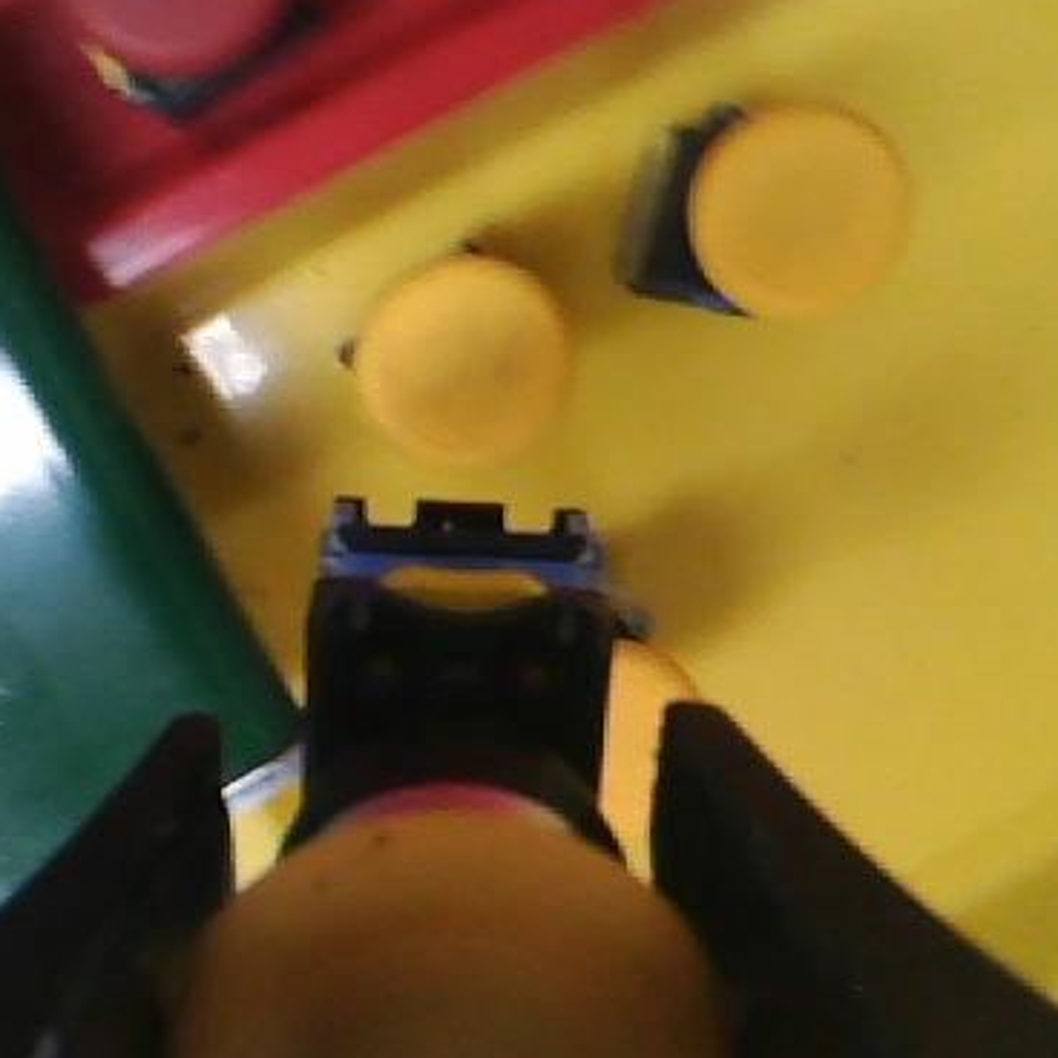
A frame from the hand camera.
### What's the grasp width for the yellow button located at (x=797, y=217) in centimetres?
Approximately 3.8cm.

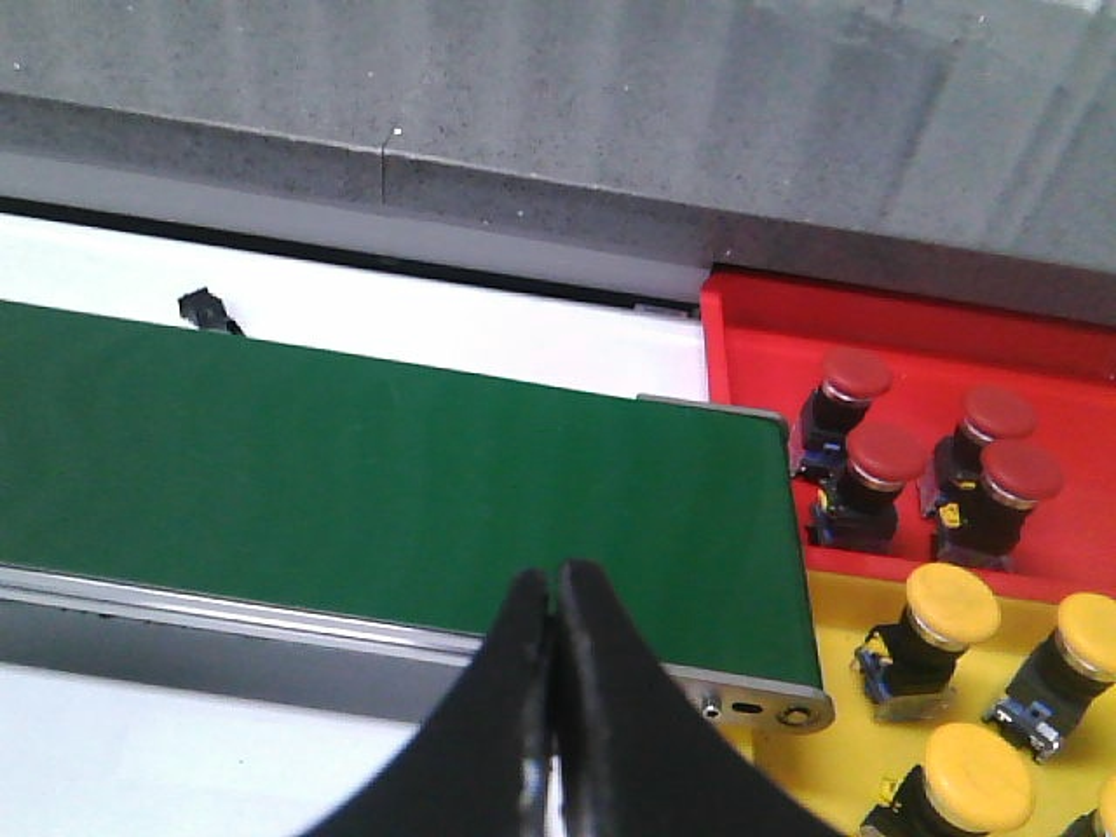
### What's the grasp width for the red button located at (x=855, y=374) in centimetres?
Approximately 3.6cm.

